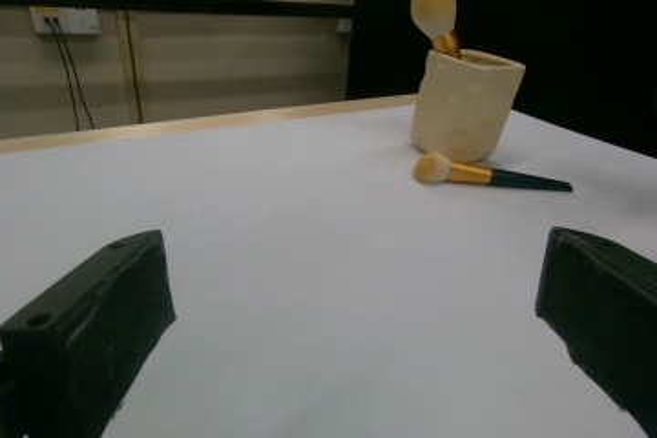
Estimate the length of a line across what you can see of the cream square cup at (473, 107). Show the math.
True size: about 9.6 cm
Edge pixels: (418, 94), (506, 116)
Apparent size = sqrt((506 - 418)^2 + (116 - 94)^2) = 91 px
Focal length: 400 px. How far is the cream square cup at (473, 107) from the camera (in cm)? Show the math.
Depth = focal length * true size / apparent size = 400 * 9.6 / 91 = 42.2 cm
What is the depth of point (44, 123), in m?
1.260
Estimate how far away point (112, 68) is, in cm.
131.2
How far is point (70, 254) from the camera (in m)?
0.254
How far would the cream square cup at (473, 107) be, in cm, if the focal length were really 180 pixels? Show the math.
Depth = focal length * true size / apparent size = 180 * 9.6 / 91 = 19.0 cm
